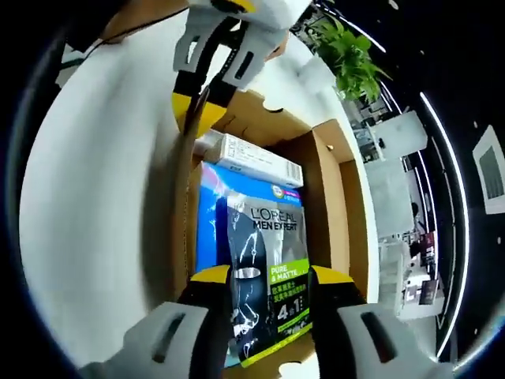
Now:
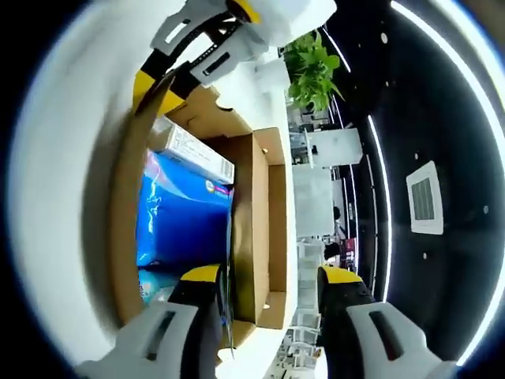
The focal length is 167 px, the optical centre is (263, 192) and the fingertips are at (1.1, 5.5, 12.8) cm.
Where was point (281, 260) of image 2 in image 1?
[362, 263]
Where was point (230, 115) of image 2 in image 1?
[283, 116]
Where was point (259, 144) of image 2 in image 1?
[323, 141]
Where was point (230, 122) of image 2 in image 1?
[285, 124]
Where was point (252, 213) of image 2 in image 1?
[327, 214]
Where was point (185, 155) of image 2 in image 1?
[243, 162]
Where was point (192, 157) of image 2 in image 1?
[252, 163]
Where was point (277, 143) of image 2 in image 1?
[340, 136]
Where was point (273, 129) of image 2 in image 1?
[332, 121]
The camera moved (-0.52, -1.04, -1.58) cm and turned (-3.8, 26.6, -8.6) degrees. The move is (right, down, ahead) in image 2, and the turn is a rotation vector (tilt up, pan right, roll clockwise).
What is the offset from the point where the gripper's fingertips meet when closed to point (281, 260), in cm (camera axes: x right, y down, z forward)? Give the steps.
Match in image 1: (362, 263)
Lens distortion: too large to triangulate
Estimated depth ≈ 34.5 cm
Right of the camera ≈ 4.0 cm
Down from the camera ≈ 14.8 cm
Offset = (right, down, depth) - fingertips = (4.0, 14.8, 34.5) - (1.1, 5.5, 12.8) = (2.9, 9.3, 21.7) cm
Between the fingers? no
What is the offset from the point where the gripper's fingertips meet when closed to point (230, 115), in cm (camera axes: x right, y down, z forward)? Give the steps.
Match in image 1: (283, 116)
Lens distortion: too large to triangulate
Estimated depth ≈ 20.0 cm
Right of the camera ≈ -4.3 cm
Down from the camera ≈ -10.2 cm
Offset = (right, down, depth) - fingertips = (-4.3, -10.2, 20.0) - (1.1, 5.5, 12.8) = (-5.4, -15.7, 7.2) cm
Between the fingers? no
